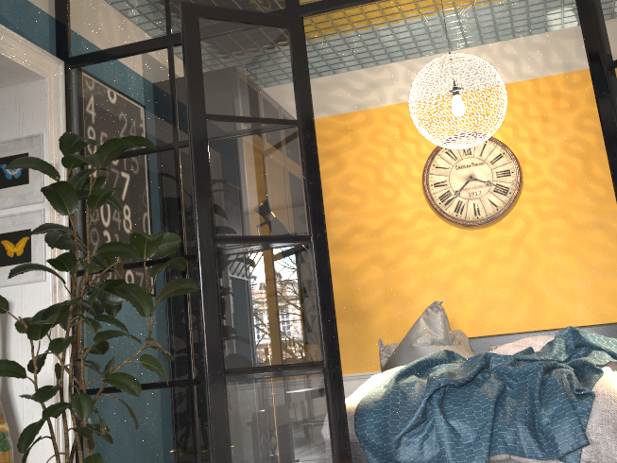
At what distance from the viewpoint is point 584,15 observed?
12.0 ft

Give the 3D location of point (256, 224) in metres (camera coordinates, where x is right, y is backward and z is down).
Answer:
(-0.23, -3.70, -0.03)

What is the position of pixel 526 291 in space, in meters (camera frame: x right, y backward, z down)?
(1.57, -6.18, 0.42)

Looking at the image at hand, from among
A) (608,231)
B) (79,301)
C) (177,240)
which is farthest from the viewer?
(608,231)

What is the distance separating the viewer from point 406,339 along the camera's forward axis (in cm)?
547

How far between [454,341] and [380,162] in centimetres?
171

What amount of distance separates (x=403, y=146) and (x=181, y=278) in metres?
3.23

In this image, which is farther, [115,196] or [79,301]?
[115,196]

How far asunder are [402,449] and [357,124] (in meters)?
3.25

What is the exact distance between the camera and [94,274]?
4171 mm

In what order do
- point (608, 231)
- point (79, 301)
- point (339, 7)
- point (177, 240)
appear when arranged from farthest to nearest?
point (608, 231)
point (339, 7)
point (177, 240)
point (79, 301)

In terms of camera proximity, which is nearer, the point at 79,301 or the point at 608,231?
the point at 79,301

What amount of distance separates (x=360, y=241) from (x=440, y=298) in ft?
2.44

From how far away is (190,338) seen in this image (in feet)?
13.1

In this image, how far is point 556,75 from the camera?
20.7ft

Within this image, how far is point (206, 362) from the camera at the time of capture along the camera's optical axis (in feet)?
11.3

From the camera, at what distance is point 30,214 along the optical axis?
4.14 metres

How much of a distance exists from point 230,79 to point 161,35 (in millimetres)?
708

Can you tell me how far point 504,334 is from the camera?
6088 mm

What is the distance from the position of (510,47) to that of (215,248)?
377 cm

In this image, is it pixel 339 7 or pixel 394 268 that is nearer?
pixel 339 7

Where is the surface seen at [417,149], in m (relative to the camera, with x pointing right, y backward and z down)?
(0.85, -6.53, -0.64)

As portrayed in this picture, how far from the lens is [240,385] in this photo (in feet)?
11.5
